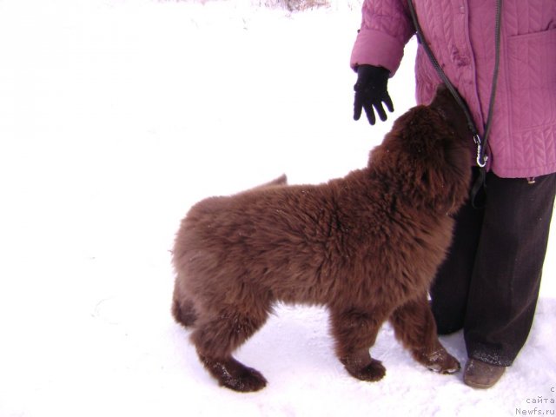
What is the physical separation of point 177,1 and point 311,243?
721cm

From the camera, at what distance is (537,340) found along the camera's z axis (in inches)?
112

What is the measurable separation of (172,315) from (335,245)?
1.26 meters

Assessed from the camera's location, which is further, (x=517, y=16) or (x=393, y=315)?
(x=393, y=315)

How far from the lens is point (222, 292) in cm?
236

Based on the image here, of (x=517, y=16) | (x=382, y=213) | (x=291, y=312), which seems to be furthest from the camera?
(x=291, y=312)

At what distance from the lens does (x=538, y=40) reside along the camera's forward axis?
78.3 inches

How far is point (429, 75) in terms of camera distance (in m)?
2.52

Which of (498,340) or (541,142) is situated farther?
(498,340)

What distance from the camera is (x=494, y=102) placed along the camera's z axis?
215cm

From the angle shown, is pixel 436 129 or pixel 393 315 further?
pixel 393 315

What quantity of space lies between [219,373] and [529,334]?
1.84 m

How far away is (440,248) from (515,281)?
1.53 ft

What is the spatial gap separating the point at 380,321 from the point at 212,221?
1.02 m

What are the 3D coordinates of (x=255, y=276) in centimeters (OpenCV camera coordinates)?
(-11, 33, 234)

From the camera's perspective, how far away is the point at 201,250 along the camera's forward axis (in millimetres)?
2371

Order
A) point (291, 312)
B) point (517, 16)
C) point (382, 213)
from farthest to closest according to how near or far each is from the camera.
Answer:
point (291, 312)
point (382, 213)
point (517, 16)

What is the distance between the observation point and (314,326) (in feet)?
10.3

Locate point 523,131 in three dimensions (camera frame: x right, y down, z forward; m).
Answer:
(1.09, -0.34, 2.15)

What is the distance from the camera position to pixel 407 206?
7.80 ft

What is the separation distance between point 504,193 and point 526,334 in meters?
0.95

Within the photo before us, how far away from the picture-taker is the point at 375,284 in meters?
2.40

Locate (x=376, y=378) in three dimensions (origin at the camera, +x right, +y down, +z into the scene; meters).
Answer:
(0.55, 0.94, 2.69)
